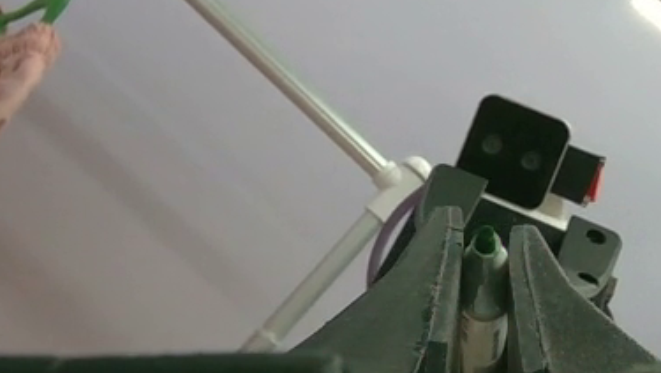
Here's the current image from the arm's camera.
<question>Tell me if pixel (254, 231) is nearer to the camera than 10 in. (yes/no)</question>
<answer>No.</answer>
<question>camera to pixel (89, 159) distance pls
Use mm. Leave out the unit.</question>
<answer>860</answer>
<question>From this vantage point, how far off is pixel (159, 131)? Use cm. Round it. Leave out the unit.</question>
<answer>86</answer>
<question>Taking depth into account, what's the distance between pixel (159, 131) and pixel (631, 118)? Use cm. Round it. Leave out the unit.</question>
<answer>52</answer>
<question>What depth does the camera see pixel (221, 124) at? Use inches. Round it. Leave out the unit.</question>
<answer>34</answer>
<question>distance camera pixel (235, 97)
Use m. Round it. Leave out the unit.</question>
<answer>0.86</answer>
